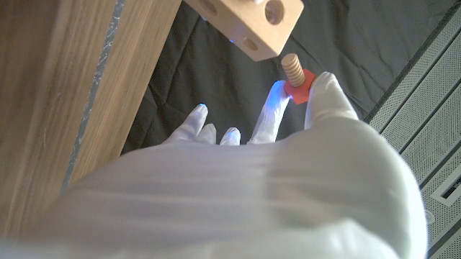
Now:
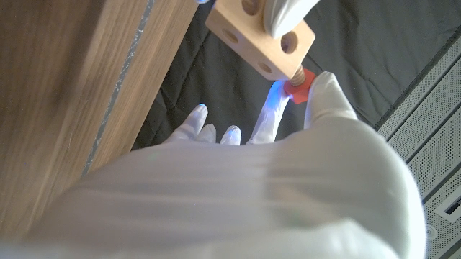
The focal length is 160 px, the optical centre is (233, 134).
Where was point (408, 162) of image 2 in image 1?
[403, 150]
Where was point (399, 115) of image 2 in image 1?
[393, 103]
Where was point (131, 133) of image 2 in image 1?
[120, 132]
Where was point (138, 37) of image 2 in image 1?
[115, 25]
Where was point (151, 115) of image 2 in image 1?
[141, 113]
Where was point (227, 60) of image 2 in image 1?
[217, 53]
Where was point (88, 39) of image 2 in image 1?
[50, 22]
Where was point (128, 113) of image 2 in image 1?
[114, 109]
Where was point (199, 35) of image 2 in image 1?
[186, 28]
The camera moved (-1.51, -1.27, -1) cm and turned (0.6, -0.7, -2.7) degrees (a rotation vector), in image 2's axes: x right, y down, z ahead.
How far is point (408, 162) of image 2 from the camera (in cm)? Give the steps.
Same point in image 1: (403, 150)
Lens distortion: small
Without the rotation = (403, 150) rotated by (-0.6, 0.7, 2.7) degrees = (406, 160)
Disparity in x = 406 - 408 = -2 px, too small to triangulate
Depth ≈ 109.0 cm
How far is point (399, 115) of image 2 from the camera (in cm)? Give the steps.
Same point in image 1: (393, 103)
Lens distortion: small
Without the rotation = (393, 103) rotated by (-0.6, 0.7, 2.7) degrees = (398, 112)
Disparity in y = 112 - 115 = -3 px, too small to triangulate
Depth ≈ 116.3 cm
